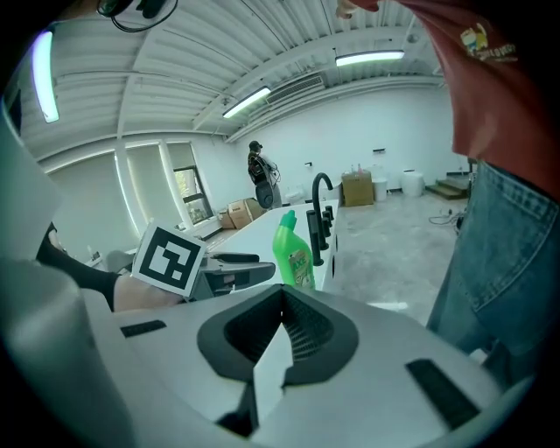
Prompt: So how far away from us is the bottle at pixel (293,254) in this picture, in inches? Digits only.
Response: 9.7

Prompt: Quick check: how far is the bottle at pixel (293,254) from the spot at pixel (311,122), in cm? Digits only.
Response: 351.0

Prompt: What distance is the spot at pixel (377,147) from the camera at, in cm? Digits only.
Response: 230.4

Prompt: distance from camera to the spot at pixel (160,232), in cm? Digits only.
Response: 11.4

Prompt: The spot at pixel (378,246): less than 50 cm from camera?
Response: No

